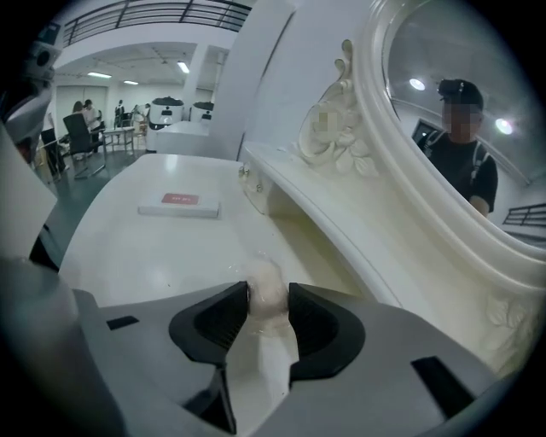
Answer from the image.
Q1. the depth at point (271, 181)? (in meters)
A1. 0.199 m, roughly.

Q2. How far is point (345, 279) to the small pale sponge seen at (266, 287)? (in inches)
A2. 5.8 in

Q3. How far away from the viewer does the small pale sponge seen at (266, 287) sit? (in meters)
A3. It's about 0.103 m away.

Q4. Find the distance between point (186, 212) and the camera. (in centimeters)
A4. Approximately 17.1 cm.

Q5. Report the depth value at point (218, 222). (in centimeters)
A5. Approximately 18.7 cm.

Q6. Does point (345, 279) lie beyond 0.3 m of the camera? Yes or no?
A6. no

